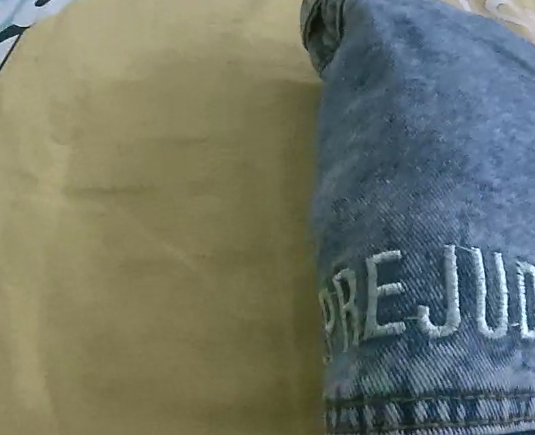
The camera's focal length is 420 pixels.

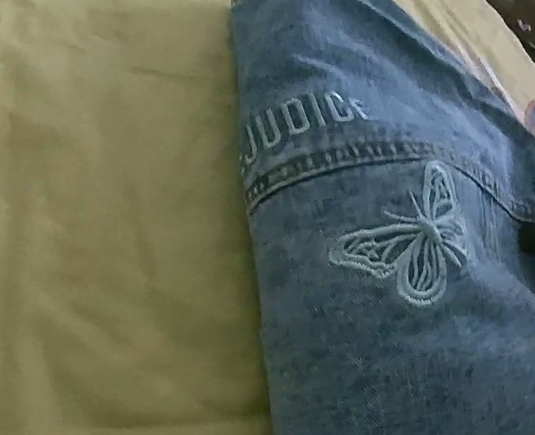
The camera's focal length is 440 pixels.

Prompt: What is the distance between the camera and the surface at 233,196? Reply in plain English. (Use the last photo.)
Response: Estimated at 23.1 cm.

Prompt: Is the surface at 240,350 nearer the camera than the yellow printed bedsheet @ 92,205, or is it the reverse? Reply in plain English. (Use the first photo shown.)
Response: The surface at 240,350 is closer.

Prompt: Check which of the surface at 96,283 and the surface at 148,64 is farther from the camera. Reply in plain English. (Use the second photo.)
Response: The surface at 148,64, I'd say.

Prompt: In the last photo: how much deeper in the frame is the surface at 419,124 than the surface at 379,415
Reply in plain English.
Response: Something like 6.9 cm.

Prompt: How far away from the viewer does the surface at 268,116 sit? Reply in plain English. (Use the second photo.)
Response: Somewhere near 21.3 cm.

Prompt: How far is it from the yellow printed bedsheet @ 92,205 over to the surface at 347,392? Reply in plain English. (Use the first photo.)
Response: Estimated: 15.2 cm.

